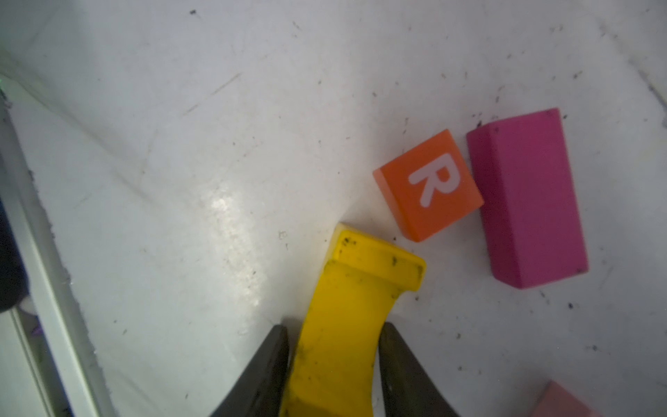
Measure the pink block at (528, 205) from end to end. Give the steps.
Real size ≈ 5.9 cm
Edge pixels: (511, 118), (543, 283)
Apparent size = √((543 - 511)² + (283 - 118)²) = 168 px
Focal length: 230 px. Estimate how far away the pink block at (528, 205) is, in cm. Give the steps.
Distance from the camera = focal length × real size / apparent size = 230 × 5.9 / 168 = 8.1 cm
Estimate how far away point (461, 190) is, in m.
0.086
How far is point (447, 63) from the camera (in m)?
0.101
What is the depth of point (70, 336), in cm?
9.6
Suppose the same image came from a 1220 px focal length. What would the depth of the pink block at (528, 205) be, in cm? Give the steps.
Distance from the camera = focal length × real size / apparent size = 1220 × 5.9 / 168 = 42.8 cm
